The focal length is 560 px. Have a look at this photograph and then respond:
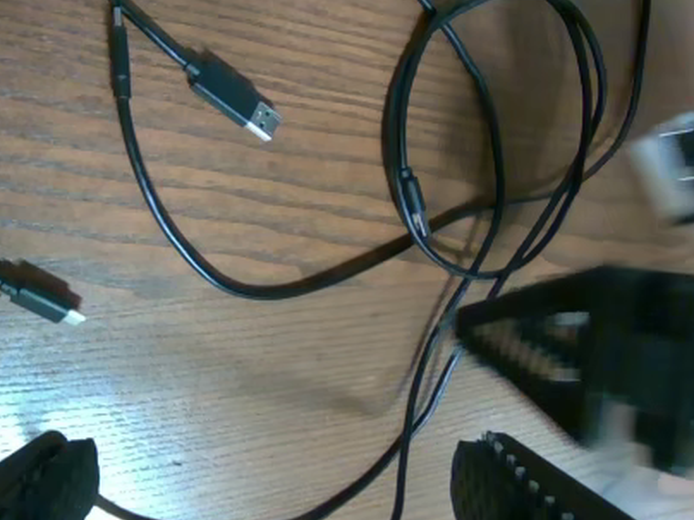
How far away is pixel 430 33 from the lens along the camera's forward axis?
0.278m

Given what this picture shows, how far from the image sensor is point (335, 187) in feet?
0.891

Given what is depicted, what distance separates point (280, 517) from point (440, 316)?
0.142 metres

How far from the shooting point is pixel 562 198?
37.0 centimetres

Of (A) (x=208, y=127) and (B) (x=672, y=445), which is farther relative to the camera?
(A) (x=208, y=127)

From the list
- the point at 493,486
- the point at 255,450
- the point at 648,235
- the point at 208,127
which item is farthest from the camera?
the point at 648,235

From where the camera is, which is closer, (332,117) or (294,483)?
(332,117)

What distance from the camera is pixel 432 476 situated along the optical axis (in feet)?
1.158

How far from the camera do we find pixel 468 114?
311mm

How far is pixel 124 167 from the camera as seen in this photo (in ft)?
0.696

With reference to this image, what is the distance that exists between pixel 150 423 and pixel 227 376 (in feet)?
0.132

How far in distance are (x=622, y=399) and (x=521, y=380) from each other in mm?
41

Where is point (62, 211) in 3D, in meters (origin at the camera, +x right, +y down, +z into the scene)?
(-0.109, -0.018, 0.201)

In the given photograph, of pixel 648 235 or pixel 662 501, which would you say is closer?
pixel 648 235

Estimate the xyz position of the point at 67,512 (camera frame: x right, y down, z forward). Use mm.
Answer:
(-47, 43, 88)

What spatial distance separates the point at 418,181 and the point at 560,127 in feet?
0.389

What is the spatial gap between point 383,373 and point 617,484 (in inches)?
11.63

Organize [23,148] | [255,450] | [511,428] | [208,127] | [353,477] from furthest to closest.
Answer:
[511,428], [353,477], [255,450], [208,127], [23,148]

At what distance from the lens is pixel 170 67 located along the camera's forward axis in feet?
0.708

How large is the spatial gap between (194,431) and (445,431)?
16.6cm

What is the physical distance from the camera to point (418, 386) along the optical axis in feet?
1.074

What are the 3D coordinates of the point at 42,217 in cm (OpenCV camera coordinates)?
(-11.5, -1.6, 19.8)

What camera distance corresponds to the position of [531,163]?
0.348 meters
